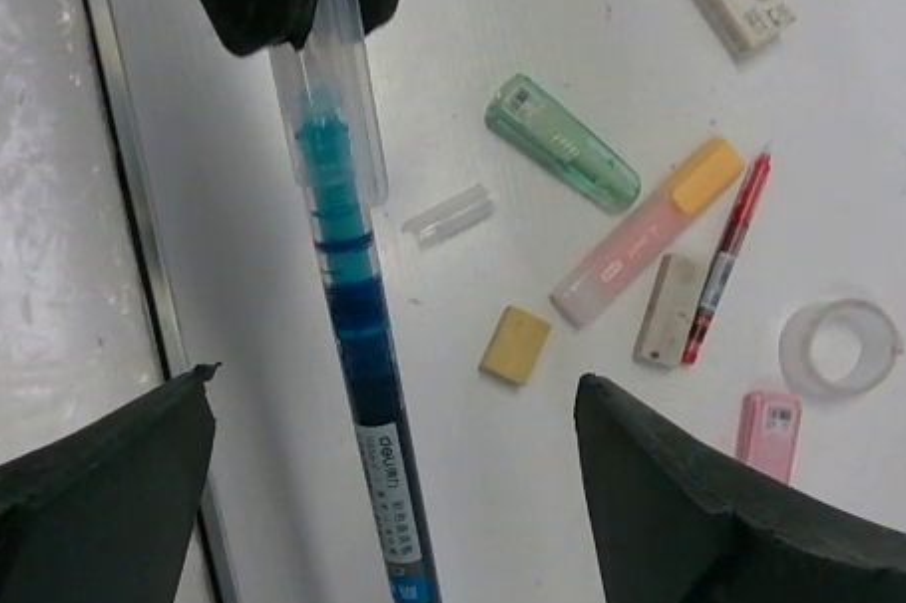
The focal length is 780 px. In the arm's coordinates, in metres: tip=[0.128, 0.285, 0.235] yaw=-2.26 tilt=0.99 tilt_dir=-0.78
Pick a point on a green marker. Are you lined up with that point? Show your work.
Green marker: at (558, 142)
Spot straight below the gripper: (390, 393)
Gap right in the image ≈ 0.097 m
Gap up in the image ≈ 0.115 m
Image right, in the arm's axes = (cos(yaw), sin(yaw)) = (cos(-2.26), sin(-2.26)) = (-0.636, -0.772)
Image up, in the arm's axes = (-sin(yaw), cos(yaw)) = (0.772, -0.636)
Move = gap right · image right + gap up · image up = 0.097 · (-0.636, -0.772) + 0.115 · (0.772, -0.636) = (0.027, -0.148) m
Target = tip + move = (0.128, 0.285) + (0.027, -0.148) = (0.155, 0.137) m
Distance to move = √(0.027² + (-0.148)²) = 0.150 m
Lined up (within 0.02 m)? 0.150 ≥ 0.02, so no
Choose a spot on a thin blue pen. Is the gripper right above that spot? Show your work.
Thin blue pen: at (365, 359)
Spot straight below the gripper: (390, 393)
Gap right in the image ≈ -0.006 m
Gap up in the image ≈ 0.006 m
Image right, in the arm's axes = (cos(yaw), sin(yaw)) = (cos(-2.26), sin(-2.26)) = (-0.636, -0.772)
Image up, in the arm's axes = (-sin(yaw), cos(yaw)) = (0.772, -0.636)
Move = gap right · image right + gap up · image up = -0.006 · (-0.636, -0.772) + 0.006 · (0.772, -0.636) = (0.008, 0.001) m
Target = tip + move = (0.128, 0.285) + (0.008, 0.001) = (0.136, 0.286) m
Distance to move = √(0.008² + 0.001²) = 0.008 m
Lined up (within 0.02 m)? 0.008 < 0.02, so yes
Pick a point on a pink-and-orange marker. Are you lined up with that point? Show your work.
Pink-and-orange marker: at (644, 231)
Spot straight below the gripper: (390, 393)
Gap right in the image ≈ 0.140 m
Gap up in the image ≈ 0.072 m
Image right, in the arm's axes = (cos(yaw), sin(yaw)) = (cos(-2.26), sin(-2.26)) = (-0.636, -0.772)
Image up, in the arm's axes = (-sin(yaw), cos(yaw)) = (0.772, -0.636)
Move = gap right · image right + gap up · image up = 0.140 · (-0.636, -0.772) + 0.072 · (0.772, -0.636) = (-0.033, -0.154) m
Target = tip + move = (0.128, 0.285) + (-0.033, -0.154) = (0.095, 0.131) m
Distance to move = √((-0.033)² + (-0.154)²) = 0.157 m
Lined up (within 0.02 m)? 0.157 ≥ 0.02, so no
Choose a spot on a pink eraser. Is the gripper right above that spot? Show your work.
Pink eraser: at (769, 426)
Spot straight below the gripper: (390, 393)
Gap right in the image ≈ 0.204 m
Gap up in the image ≈ -0.021 m
Image right, in the arm's axes = (cos(yaw), sin(yaw)) = (cos(-2.26), sin(-2.26)) = (-0.636, -0.772)
Image up, in the arm's axes = (-sin(yaw), cos(yaw)) = (0.772, -0.636)
Move = gap right · image right + gap up · image up = 0.204 · (-0.636, -0.772) + (-0.021) · (0.772, -0.636) = (-0.146, -0.144) m
Target = tip + move = (0.128, 0.285) + (-0.146, -0.144) = (-0.018, 0.141) m
Distance to move = √((-0.146)² + (-0.144)²) = 0.205 m
Lined up (within 0.02 m)? 0.205 ≥ 0.02, so no
